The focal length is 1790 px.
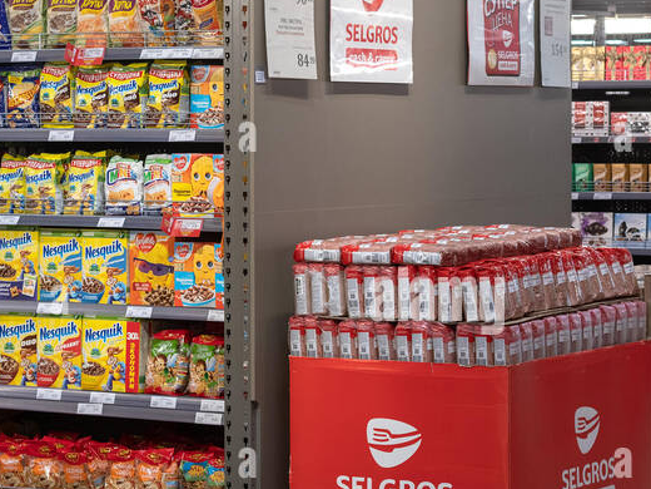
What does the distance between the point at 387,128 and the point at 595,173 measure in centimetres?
344

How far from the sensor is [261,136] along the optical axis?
19.7ft

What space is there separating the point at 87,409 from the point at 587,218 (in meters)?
4.18

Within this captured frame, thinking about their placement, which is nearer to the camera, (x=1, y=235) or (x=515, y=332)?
(x=515, y=332)

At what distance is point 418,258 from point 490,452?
2.18 feet

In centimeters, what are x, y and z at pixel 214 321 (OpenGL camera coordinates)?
(-39, -27, -634)

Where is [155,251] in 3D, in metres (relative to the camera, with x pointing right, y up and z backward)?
(-0.60, -0.03, -6.43)

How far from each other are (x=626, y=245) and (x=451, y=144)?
119 inches

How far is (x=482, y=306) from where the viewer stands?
5.67m

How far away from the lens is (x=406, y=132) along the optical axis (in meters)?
6.72

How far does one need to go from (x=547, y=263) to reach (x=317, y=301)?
2.58 ft

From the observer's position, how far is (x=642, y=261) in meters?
10.1

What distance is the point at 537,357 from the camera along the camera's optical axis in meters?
5.80

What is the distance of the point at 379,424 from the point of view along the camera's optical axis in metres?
5.84

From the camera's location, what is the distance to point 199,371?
6407mm

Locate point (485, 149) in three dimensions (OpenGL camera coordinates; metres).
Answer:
(0.64, 0.38, -7.13)

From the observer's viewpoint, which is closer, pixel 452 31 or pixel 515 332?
pixel 515 332

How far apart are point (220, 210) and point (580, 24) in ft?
16.3

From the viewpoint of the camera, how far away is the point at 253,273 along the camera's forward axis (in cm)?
599

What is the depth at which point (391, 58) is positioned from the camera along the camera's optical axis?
6578 mm
